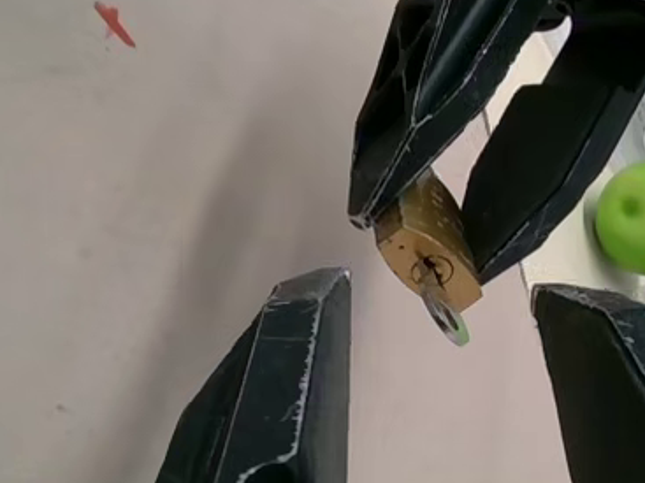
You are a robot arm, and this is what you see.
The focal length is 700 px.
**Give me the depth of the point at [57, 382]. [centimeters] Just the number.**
17.2

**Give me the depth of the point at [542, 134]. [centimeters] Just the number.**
15.1

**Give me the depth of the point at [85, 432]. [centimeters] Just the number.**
17.2

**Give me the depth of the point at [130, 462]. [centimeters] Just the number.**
17.8

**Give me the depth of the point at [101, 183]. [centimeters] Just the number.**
20.1

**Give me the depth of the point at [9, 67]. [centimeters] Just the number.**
19.5

